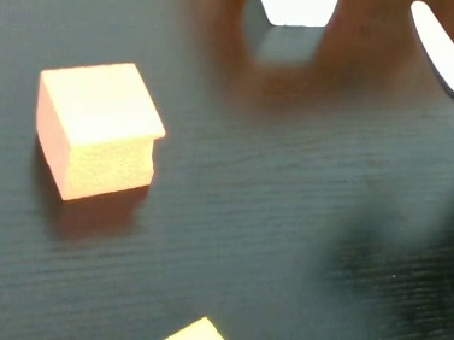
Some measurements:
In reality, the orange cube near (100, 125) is 51 millimetres wide.
